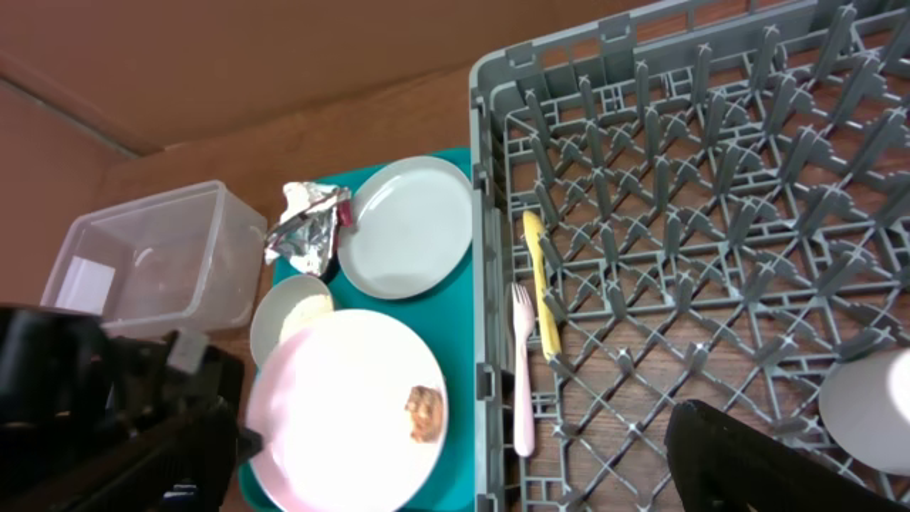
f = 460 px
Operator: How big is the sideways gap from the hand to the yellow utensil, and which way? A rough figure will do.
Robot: 0.08m to the right.
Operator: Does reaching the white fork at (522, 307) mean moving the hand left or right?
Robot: Right.
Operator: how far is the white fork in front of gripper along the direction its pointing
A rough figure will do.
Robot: About 0.31m.
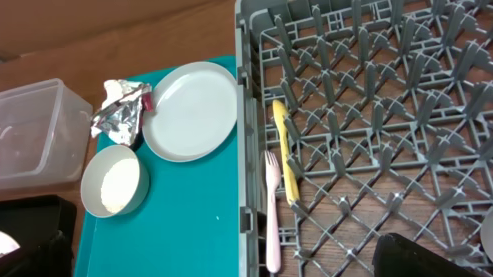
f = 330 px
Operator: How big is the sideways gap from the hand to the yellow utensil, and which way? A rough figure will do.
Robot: 0.08m to the right.
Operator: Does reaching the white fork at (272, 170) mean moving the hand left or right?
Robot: Right.
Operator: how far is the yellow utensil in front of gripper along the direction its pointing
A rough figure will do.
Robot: About 0.37m.
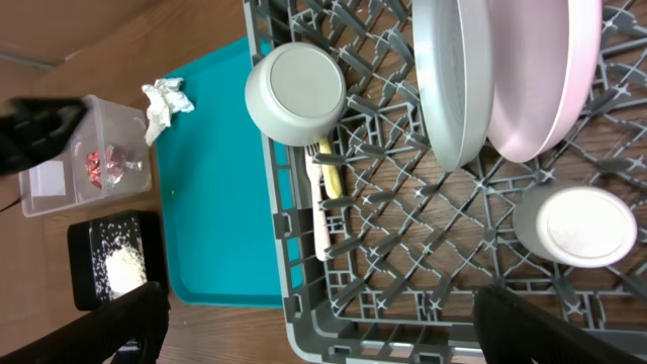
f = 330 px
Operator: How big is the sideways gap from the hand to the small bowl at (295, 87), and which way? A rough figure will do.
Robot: 0.03m to the left.
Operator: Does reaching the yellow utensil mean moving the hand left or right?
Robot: Right.
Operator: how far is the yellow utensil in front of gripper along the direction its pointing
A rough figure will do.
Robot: About 0.30m.
